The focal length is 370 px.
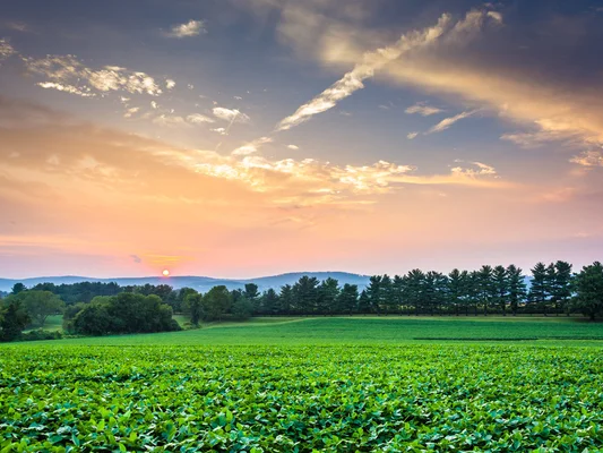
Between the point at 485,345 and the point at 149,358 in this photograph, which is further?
the point at 485,345

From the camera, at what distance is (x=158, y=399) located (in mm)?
8988

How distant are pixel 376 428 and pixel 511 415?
3118 mm

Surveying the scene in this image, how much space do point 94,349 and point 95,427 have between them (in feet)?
80.7

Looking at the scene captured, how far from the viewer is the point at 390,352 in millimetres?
24113

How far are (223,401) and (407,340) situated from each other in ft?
153

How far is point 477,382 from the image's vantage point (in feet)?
40.9

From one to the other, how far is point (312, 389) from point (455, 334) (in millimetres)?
54344

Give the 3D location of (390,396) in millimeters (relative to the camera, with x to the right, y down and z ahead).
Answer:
(2431, 4639, 9965)

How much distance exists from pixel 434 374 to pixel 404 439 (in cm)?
817

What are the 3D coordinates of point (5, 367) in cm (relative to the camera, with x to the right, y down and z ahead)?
(-1194, 570, 1488)

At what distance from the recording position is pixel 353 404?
28.6 ft

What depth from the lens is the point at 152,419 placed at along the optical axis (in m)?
6.87

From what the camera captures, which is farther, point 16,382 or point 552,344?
point 552,344

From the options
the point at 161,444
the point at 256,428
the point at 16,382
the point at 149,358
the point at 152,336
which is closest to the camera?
the point at 161,444

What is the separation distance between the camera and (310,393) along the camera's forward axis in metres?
10.6

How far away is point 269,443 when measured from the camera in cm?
640

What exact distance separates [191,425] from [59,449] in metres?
2.35

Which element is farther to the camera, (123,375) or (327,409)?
(123,375)

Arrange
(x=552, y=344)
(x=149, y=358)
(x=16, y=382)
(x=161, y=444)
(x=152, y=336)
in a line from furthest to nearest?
1. (x=152, y=336)
2. (x=552, y=344)
3. (x=149, y=358)
4. (x=16, y=382)
5. (x=161, y=444)

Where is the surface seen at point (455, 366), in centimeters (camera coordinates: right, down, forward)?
(702, 640, 1672)

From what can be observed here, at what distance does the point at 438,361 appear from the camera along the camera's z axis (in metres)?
18.9

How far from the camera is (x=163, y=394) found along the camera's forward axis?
995 cm
